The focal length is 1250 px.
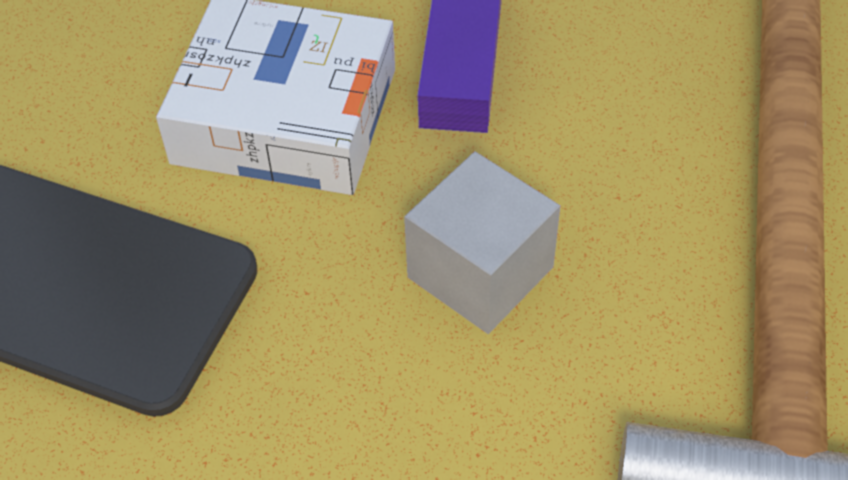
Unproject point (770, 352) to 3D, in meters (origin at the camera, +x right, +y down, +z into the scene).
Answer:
(0.120, 0.039, 0.433)

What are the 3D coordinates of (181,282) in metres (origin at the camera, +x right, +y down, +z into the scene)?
(-0.091, 0.016, 0.472)

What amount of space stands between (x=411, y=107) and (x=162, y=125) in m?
0.105

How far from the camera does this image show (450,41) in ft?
1.731

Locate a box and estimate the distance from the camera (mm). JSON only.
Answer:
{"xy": [279, 94], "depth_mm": 498}

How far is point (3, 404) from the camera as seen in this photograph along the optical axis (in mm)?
452

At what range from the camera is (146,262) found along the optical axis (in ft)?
1.568

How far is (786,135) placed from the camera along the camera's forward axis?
0.488m

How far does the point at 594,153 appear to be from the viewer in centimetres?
51.6

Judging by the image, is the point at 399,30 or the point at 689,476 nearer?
the point at 689,476

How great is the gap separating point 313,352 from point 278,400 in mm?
23

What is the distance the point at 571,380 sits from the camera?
0.454 metres

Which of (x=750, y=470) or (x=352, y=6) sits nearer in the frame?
(x=750, y=470)

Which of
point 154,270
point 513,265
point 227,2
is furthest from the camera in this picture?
point 227,2

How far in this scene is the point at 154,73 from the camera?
54.8cm

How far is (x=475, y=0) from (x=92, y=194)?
18.1cm

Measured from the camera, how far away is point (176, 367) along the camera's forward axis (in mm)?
450
